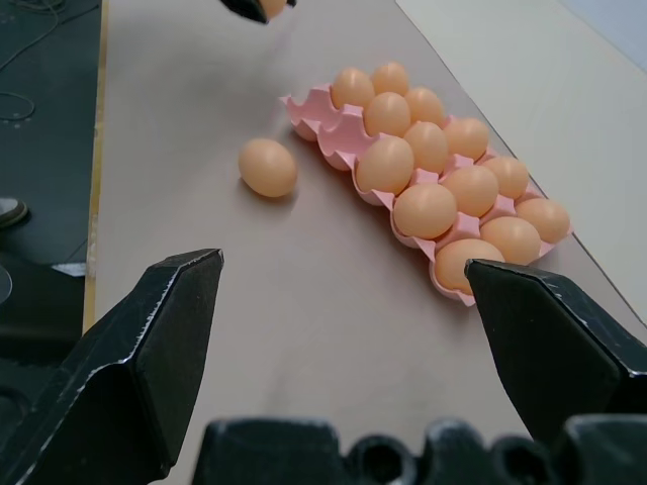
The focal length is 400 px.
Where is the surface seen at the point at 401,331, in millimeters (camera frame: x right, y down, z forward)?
(53, 58, 255)

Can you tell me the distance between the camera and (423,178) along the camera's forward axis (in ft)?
0.98

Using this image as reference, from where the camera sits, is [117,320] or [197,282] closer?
[117,320]

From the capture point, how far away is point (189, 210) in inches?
11.14

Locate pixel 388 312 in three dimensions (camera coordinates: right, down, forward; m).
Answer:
(0.046, 0.047, 0.262)

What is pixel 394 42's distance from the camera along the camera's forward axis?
50.8cm

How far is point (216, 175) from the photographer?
0.31m

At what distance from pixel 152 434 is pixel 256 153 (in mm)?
241

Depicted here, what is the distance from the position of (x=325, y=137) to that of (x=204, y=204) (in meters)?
0.11

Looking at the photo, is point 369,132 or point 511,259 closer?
point 511,259

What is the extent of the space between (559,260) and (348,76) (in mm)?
237

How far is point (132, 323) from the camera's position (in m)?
0.06

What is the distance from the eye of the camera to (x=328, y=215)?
0.997ft

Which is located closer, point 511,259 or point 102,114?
point 511,259

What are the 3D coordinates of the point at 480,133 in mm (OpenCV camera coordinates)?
(136, -90, 335)

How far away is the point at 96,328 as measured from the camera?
0.06m

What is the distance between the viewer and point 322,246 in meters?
0.28

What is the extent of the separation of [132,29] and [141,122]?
0.16 metres

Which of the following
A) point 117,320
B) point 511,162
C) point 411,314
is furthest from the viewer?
point 511,162

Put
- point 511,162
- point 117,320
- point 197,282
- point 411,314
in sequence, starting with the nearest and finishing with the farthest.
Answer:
point 117,320 → point 197,282 → point 411,314 → point 511,162

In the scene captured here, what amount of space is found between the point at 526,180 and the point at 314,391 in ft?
0.75

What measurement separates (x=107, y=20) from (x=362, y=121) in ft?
1.00

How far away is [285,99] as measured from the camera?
0.34 meters
